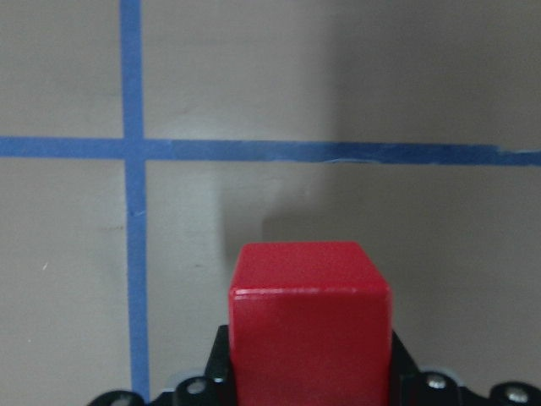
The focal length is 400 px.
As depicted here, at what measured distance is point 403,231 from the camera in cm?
19.0

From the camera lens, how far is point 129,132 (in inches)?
7.12

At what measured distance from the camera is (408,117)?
17.9 cm

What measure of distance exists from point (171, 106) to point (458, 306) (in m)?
0.170

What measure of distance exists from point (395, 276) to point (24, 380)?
20.0cm

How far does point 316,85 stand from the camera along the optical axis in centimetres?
17.6

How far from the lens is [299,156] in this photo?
183mm

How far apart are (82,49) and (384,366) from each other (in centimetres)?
17.5

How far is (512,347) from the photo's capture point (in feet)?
0.665

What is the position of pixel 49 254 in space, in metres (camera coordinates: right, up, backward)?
(-0.111, -0.025, -0.193)

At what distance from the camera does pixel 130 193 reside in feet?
0.612

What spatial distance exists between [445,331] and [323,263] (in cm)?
10.3

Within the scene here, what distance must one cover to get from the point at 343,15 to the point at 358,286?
0.117m

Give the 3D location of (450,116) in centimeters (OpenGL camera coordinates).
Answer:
(7.9, 3.9, -17.9)

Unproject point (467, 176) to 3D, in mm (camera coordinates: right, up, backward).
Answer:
(89, 12, -184)

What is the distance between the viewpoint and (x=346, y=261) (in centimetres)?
14.0

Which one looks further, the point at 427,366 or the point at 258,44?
the point at 427,366

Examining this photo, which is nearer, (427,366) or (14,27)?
(14,27)

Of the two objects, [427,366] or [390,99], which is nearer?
[390,99]

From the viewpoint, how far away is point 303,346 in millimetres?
121

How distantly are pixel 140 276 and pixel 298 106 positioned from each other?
11.2 centimetres
